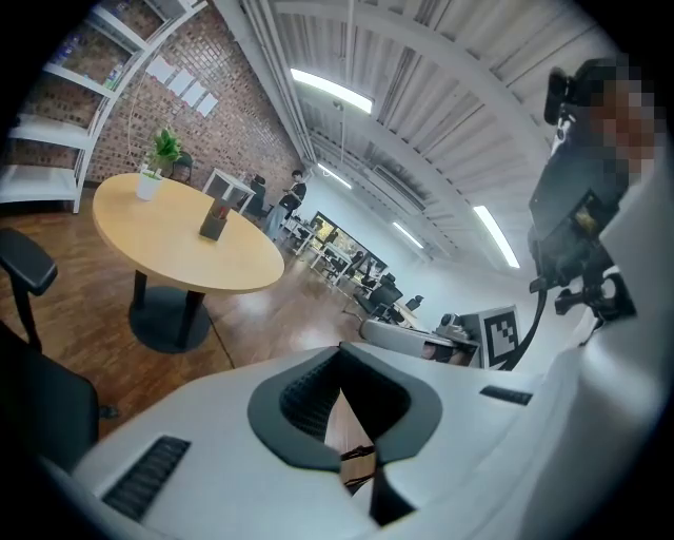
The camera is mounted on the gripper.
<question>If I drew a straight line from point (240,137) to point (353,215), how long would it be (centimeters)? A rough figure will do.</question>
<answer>roughly 364 cm</answer>
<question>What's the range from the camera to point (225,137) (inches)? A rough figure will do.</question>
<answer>roughly 72 in</answer>
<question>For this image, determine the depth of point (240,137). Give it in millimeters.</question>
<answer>roughly 2076 mm</answer>
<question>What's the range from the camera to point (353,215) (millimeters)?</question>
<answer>roughly 4898 mm</answer>
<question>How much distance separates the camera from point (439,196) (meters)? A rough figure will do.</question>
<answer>roughly 2.21 m</answer>
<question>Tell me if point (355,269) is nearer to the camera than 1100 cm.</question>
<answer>yes</answer>
